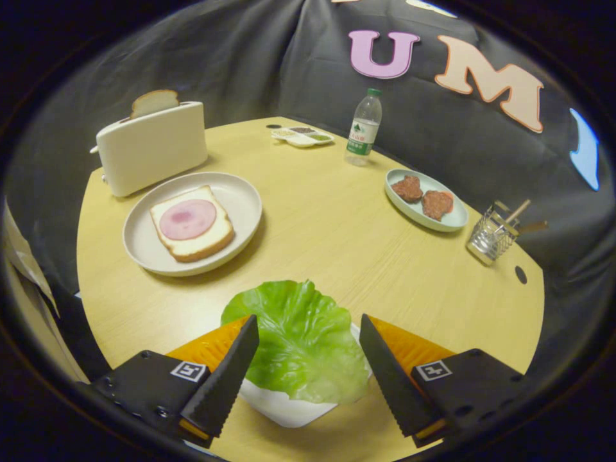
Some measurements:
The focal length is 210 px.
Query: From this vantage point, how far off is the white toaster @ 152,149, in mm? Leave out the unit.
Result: 273
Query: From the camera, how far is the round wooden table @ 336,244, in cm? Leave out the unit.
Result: 29.9
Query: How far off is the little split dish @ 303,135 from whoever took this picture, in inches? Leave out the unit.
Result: 22.3
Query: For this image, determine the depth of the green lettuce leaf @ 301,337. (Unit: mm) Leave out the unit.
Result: 149
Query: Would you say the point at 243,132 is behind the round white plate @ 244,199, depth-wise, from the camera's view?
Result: yes
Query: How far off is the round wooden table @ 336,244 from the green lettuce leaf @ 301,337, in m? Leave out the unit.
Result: 0.174
